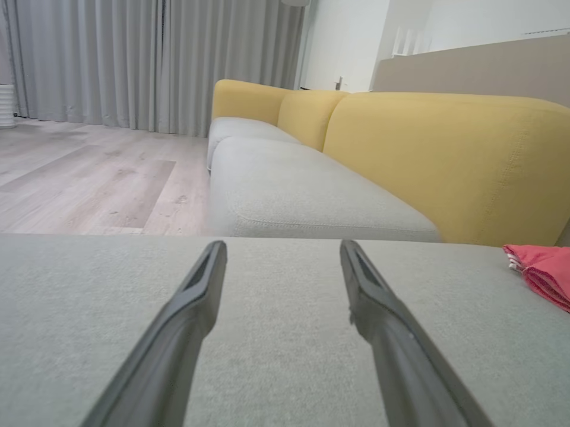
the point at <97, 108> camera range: 123.1 in
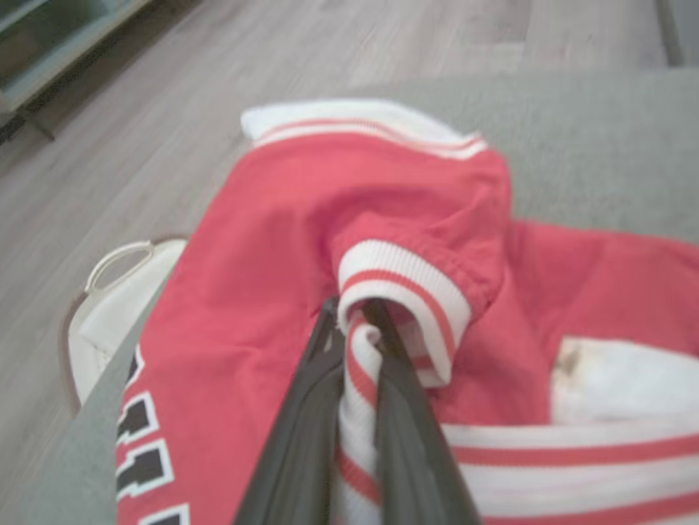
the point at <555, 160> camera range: 5.9 in
